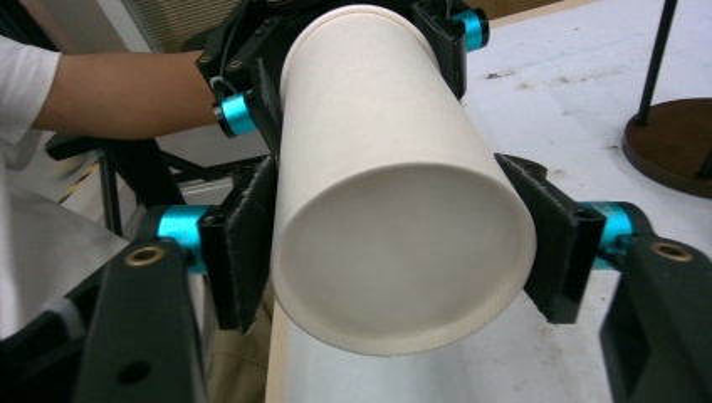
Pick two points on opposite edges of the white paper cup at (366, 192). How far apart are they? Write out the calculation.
True size ≈ 5.2 cm
Opposite edges: (273, 248), (474, 128)
Size in the image = √((474 - 273)² + (248 - 128)²) = 234 px
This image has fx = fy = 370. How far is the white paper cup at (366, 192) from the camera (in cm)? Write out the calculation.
Depth = focal length × true size / size in the image = 370 × 5.2 / 234 = 8.2 cm
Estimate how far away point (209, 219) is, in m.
0.08
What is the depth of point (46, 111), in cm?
33.0
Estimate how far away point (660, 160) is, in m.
0.24
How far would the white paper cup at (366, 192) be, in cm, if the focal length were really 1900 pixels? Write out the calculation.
Depth = focal length × true size / size in the image = 1900 × 5.2 / 234 = 42.2 cm
